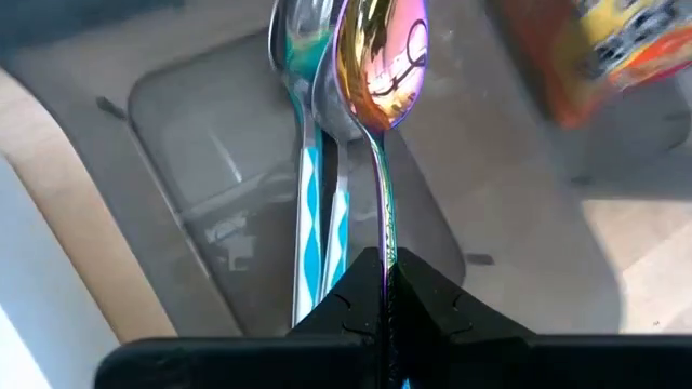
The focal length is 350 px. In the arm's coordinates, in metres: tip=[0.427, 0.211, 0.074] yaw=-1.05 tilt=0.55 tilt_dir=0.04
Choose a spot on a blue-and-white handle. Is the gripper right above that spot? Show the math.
Blue-and-white handle: at (308, 205)
Where the gripper would land: (342, 254)
Error right in the image ≈ -0.015 m
Error up in the image ≈ 0.021 m
Image right, in the arm's axes = (cos(yaw), sin(yaw)) = (cos(-1.05), sin(-1.05)) = (0.498, -0.867)
Image up, in the arm's axes = (-sin(yaw), cos(yaw)) = (0.867, 0.498)
Move = error right * image right + error up * image up = -0.015 * (0.498, -0.867) + 0.021 * (0.867, 0.498) = (0.011, 0.023) m
New position = tip + move = (0.427, 0.211) + (0.011, 0.023) = (0.438, 0.234) m
Distance to move = sqrt(0.011^2 + 0.023^2) = 0.025 m
Lined up (within 0.02 m)? 0.025 >= 0.02, so no
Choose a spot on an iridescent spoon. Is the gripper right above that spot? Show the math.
Iridescent spoon: at (378, 65)
Where the gripper would land: (342, 254)
Error right in the image ≈ -0.003 m
Error up in the image ≈ 0.061 m
Image right, in the arm's axes = (cos(yaw), sin(yaw)) = (cos(-1.05), sin(-1.05)) = (0.498, -0.867)
Image up, in the arm's axes = (-sin(yaw), cos(yaw)) = (0.867, 0.498)
Move = error right * image right + error up * image up = -0.003 * (0.498, -0.867) + 0.061 * (0.867, 0.498) = (0.051, 0.033) m
New position = tip + move = (0.427, 0.211) + (0.051, 0.033) = (0.478, 0.244) m
Distance to move = sqrt(0.051^2 + 0.033^2) = 0.061 m
Lined up (within 0.02 m)? 0.061 >= 0.02, so no
